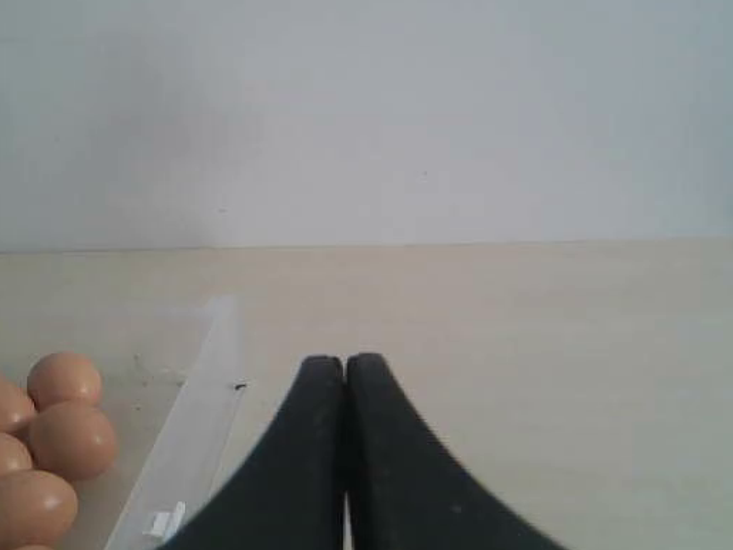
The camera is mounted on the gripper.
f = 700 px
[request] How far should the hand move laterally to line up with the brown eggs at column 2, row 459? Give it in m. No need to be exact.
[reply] For the fingers to line up with the brown eggs at column 2, row 459, the hand should shift 0.18 m left.
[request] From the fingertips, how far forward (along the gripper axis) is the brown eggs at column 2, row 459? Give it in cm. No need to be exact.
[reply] In the pointing direction, the distance still to close between the jaws and the brown eggs at column 2, row 459 is 22 cm.
